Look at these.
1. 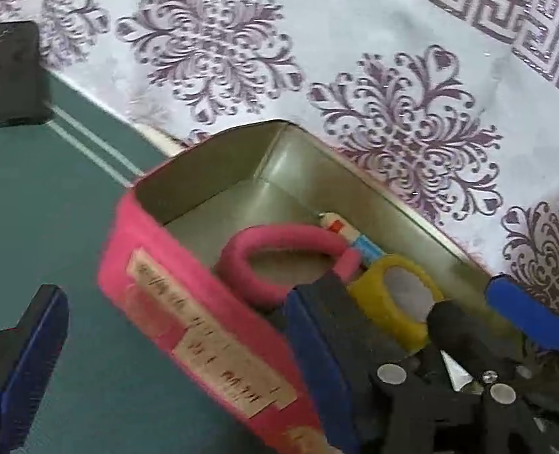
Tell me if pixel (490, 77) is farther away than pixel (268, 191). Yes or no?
no
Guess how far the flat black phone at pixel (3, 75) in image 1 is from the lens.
about 26.6 centimeters
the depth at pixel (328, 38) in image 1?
about 23.9 centimeters
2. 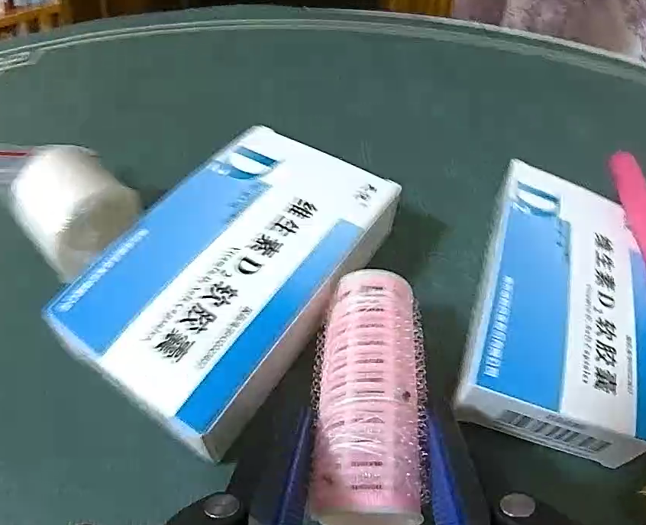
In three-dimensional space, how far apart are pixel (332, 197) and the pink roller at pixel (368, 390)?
about 7.1 centimeters
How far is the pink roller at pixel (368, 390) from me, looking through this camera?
about 10.9 centimeters
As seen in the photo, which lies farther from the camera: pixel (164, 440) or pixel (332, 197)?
pixel (332, 197)
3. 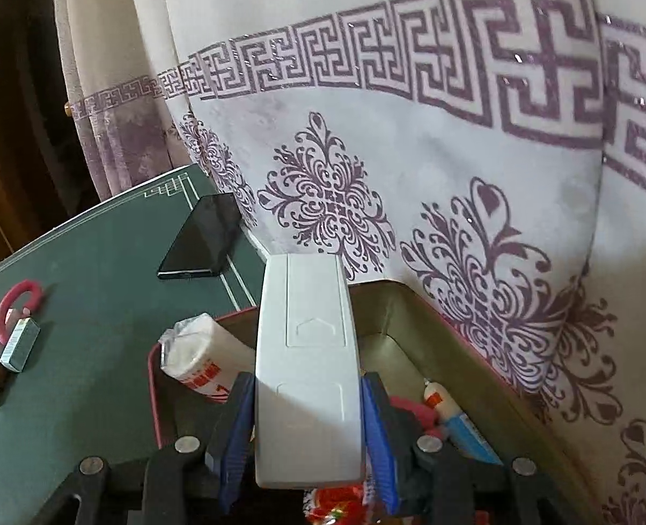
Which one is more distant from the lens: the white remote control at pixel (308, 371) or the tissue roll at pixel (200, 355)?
the tissue roll
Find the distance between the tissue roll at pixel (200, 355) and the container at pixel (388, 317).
about 14.5 centimeters
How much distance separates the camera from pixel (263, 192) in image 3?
about 28.1 centimeters
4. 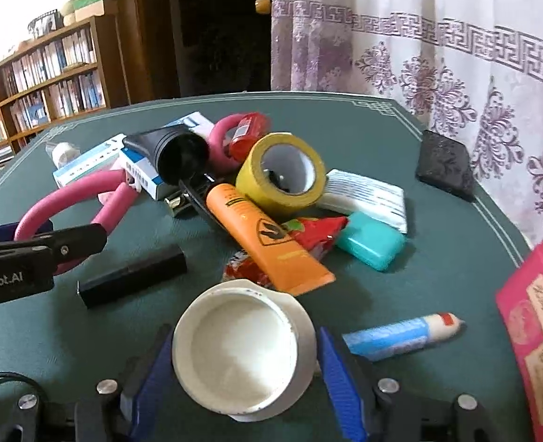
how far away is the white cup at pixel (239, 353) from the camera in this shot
about 10.5 centimeters
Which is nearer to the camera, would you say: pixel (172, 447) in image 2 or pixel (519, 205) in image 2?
pixel (172, 447) in image 2
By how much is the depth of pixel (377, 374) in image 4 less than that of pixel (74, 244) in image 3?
33.9 centimeters
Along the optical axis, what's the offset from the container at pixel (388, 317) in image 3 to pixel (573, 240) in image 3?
about -15.8 centimeters
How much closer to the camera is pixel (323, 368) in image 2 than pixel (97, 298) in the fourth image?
4.6 centimeters
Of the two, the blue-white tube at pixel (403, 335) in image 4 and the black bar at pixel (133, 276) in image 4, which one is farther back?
the black bar
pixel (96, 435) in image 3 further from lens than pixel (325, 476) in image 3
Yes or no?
yes
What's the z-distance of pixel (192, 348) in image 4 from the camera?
about 10.5 centimeters
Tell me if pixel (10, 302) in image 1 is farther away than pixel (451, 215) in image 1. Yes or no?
no
